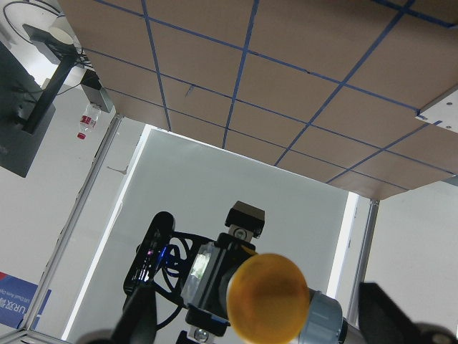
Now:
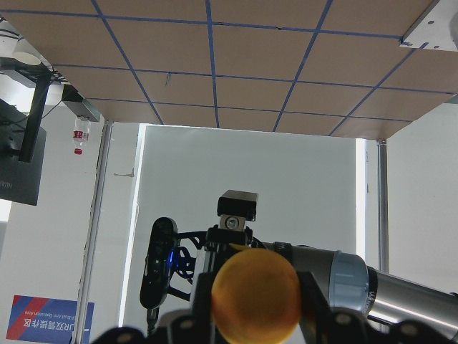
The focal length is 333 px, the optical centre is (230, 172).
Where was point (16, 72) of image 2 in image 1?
[45, 45]
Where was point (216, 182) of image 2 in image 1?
[205, 200]
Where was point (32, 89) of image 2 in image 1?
[55, 65]
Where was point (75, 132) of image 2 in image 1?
[83, 117]
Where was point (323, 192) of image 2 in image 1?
[306, 236]
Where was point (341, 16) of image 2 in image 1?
[369, 76]
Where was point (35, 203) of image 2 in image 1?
[24, 176]
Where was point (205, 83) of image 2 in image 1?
[223, 103]
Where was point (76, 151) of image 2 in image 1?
[79, 135]
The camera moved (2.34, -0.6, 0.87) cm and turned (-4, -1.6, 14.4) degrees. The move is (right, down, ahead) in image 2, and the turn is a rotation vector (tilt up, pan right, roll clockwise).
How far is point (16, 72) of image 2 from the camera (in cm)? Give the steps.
Same point in image 1: (45, 45)
Lens distortion: small
Corrected for the turn = (45, 45) rotated by (4, 1.6, -14.4) degrees = (24, 70)
Shift in x = 24 - 16 = 8 px, too small to triangulate
Depth by eye: about 113.6 cm
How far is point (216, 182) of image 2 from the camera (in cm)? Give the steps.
Same point in image 1: (205, 200)
Lens distortion: small
Corrected for the turn = (205, 200) rotated by (4, 1.6, -14.4) degrees = (219, 181)
Shift in x = 219 - 216 = 3 px, too small to triangulate
Depth by eye: about 250.8 cm
